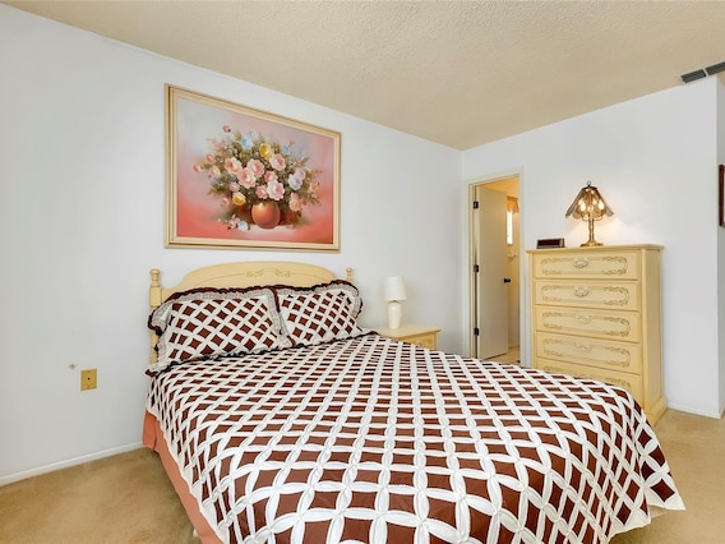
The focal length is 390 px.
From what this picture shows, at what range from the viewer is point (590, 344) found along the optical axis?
281 cm

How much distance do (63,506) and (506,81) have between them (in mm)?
3420

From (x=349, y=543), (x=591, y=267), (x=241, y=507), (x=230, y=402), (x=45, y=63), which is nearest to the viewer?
(x=349, y=543)

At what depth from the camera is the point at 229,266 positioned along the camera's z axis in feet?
8.32

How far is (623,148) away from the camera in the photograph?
3.06m

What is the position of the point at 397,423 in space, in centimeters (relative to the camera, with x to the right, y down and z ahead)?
(11, 47, 120)

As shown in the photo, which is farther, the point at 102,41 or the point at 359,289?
the point at 359,289

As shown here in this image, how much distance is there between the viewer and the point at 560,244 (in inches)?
128

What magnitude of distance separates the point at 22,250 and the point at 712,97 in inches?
169

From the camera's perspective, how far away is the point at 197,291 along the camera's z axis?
231cm

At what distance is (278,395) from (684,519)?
1725mm

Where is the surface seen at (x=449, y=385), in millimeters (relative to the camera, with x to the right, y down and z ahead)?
(357, 461, 1580)

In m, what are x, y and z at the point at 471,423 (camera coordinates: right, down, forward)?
(0.33, 0.46, 1.18)

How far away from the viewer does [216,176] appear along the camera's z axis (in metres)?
2.52

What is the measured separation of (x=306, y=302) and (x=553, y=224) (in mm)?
2391

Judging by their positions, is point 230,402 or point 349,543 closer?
point 349,543

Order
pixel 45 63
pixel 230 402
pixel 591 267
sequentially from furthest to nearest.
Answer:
1. pixel 591 267
2. pixel 45 63
3. pixel 230 402

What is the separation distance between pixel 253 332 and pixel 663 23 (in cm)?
276

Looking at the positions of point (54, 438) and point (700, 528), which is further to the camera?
point (54, 438)

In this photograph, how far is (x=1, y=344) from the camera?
189 cm

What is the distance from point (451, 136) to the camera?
377 cm

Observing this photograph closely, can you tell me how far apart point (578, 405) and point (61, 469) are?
246 cm

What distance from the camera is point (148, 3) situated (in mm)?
1898
